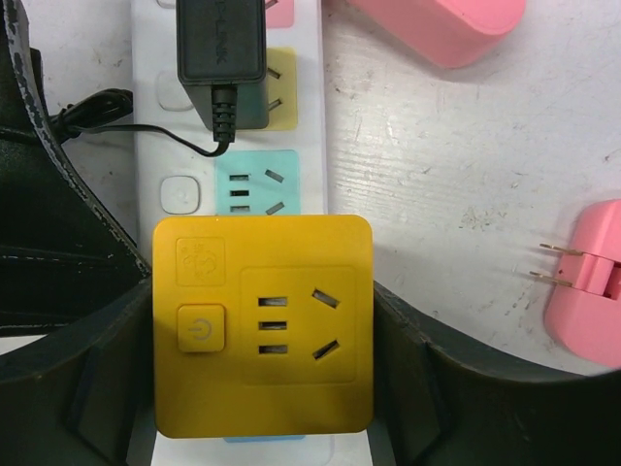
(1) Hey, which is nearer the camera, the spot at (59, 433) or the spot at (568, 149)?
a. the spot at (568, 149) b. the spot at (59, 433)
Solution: b
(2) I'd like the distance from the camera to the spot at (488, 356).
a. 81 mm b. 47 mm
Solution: a
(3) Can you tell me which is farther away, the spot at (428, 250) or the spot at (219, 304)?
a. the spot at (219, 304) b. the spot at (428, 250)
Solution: b
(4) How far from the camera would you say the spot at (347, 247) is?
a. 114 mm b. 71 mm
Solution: a
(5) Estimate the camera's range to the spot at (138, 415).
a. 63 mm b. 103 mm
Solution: b
